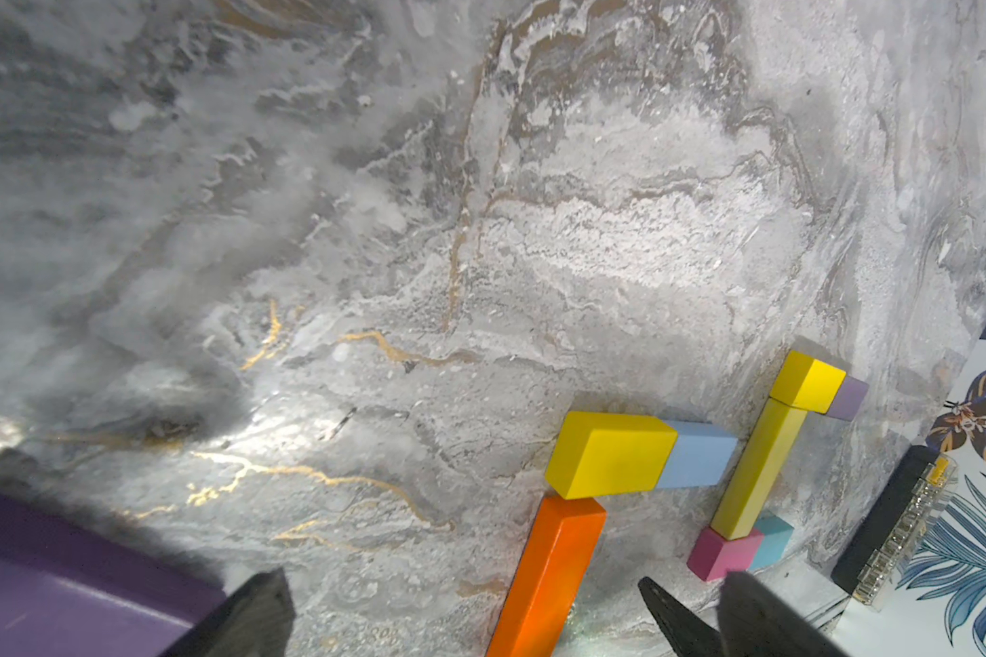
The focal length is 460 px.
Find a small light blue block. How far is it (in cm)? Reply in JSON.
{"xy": [706, 445], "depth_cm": 22.7}
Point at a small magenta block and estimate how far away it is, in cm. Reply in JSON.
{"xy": [719, 555], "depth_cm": 29.0}
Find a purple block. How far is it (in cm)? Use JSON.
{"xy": [19, 611], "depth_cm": 9.3}
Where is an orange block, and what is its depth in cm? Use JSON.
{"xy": [557, 552], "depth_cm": 19.1}
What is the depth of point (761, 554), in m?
0.336
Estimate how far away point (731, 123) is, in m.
0.179
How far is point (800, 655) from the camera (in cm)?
7.2
